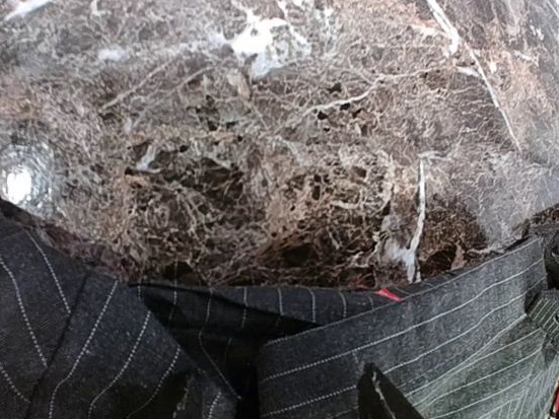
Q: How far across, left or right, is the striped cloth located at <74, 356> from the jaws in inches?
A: Left 2.1 inches.
